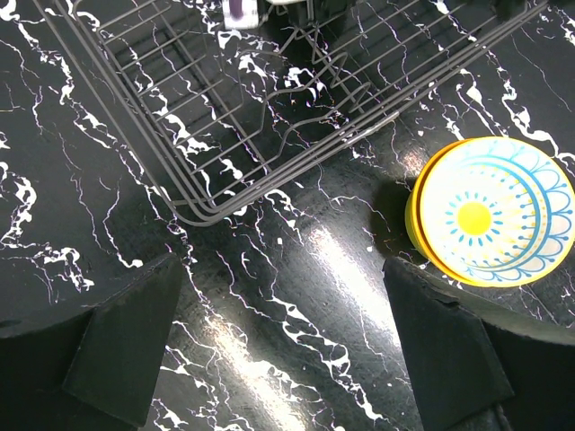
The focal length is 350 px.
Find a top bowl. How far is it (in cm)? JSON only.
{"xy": [496, 204], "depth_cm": 32.0}
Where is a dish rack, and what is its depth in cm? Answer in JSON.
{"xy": [207, 101], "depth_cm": 35.3}
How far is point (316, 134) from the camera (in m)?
0.360
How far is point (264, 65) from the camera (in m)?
0.363
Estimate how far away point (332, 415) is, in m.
0.330
